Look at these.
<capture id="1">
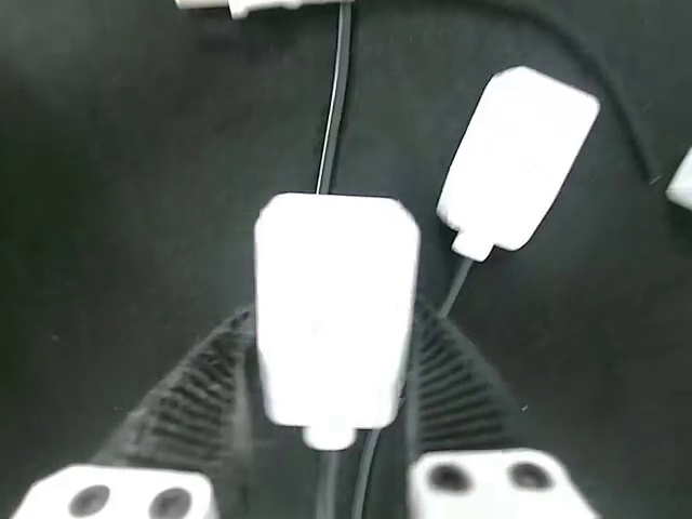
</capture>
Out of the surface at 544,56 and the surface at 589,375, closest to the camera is the surface at 544,56.
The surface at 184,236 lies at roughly 17.2cm from the camera.
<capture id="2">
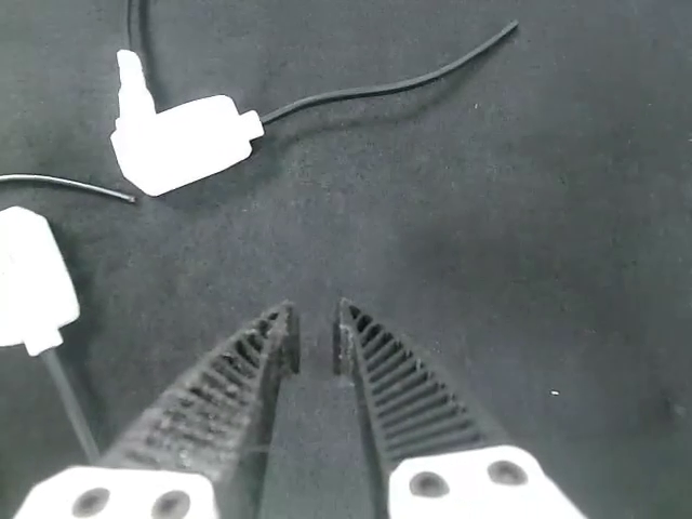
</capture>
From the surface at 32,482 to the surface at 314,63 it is 21.6cm.
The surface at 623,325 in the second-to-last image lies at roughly 17.9cm from the camera.
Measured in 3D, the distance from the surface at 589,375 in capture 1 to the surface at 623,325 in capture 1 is 2.2cm.
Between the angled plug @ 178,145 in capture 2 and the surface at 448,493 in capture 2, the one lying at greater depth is the angled plug @ 178,145 in capture 2.
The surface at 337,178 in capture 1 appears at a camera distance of 16.8cm.
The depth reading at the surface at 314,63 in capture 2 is 22.5cm.
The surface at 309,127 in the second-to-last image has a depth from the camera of 16.4cm.
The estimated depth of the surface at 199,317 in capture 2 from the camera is 21.0cm.
